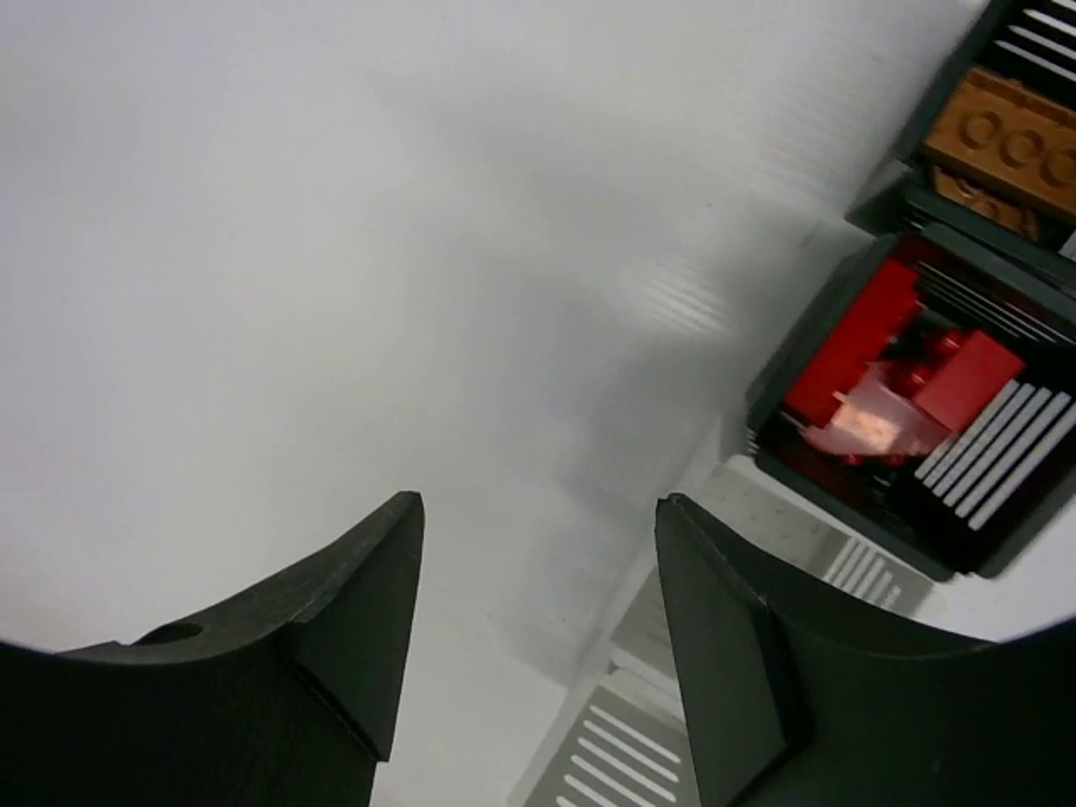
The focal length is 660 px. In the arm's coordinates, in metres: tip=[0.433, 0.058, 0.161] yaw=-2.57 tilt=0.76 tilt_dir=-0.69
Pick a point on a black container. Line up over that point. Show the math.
Black container: pixel (1044, 315)
Spot straight below the gripper: (641, 406)
Gap right in the picture ≈ 0.126 m
Gap up in the picture ≈ 0.044 m
Picture right, in the arm's axes = (cos(yaw), sin(yaw)) = (cos(-2.57), sin(-2.57)) = (-0.841, -0.541)
Picture up, in the arm's axes = (-sin(yaw), cos(yaw)) = (0.541, -0.841)
Move = gap right × picture right + gap up × picture up = 0.126 × (-0.841, -0.541) + 0.044 × (0.541, -0.841) = (-0.082, -0.105) m
Target = tip + move = (0.433, 0.058) + (-0.082, -0.105) = (0.351, -0.047) m
Length of the move = √((-0.082)² + (-0.105)²) = 0.133 m
Lined up before the move (within 0.02 m)? 0.133 ≥ 0.02, so no
